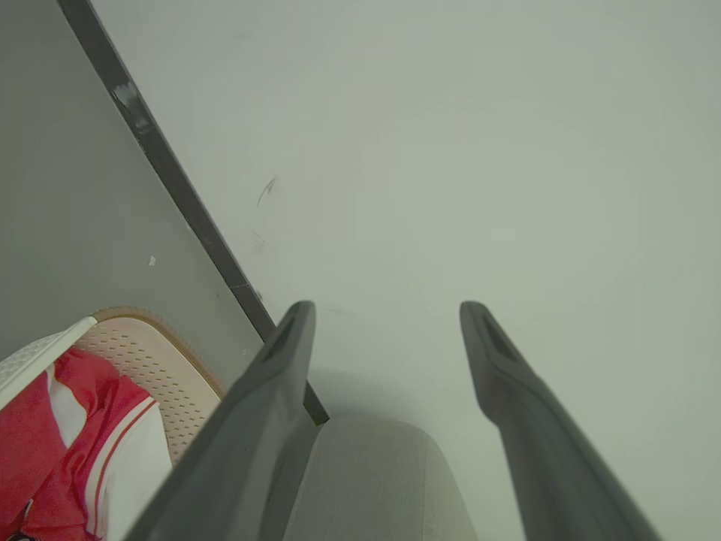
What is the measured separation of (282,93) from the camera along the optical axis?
1.680ft

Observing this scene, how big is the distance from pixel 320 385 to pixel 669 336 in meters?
0.679

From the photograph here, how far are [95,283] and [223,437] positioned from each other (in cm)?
52.4

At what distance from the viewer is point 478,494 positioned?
0.936 meters

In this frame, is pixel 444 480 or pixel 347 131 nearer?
pixel 347 131

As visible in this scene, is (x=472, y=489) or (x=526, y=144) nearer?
(x=526, y=144)

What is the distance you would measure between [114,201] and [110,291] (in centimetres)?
12.8

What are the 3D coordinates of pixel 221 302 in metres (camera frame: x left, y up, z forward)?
(0.252, -0.058, 0.695)

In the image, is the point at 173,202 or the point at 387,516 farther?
the point at 173,202

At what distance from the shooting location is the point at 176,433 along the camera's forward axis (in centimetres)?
48.3

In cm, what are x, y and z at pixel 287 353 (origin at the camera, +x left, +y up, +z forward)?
(1.7, -1.9, 8.7)

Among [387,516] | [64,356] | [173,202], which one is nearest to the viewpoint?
[64,356]

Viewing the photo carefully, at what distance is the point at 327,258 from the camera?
64.5 cm

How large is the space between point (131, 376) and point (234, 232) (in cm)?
28.7

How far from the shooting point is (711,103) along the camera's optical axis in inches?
15.97

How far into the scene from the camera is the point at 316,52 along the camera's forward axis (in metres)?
0.475

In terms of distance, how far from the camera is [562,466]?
58 mm

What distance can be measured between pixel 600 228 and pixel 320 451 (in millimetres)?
596

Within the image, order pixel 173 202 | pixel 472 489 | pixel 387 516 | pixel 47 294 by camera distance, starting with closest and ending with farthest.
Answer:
1. pixel 47 294
2. pixel 387 516
3. pixel 173 202
4. pixel 472 489

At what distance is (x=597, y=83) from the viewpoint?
1.394 feet

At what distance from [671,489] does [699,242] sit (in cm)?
67.4

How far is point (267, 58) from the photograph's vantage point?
1.613 feet

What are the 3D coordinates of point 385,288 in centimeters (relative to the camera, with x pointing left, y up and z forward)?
(-4.5, -3.3, 65.2)
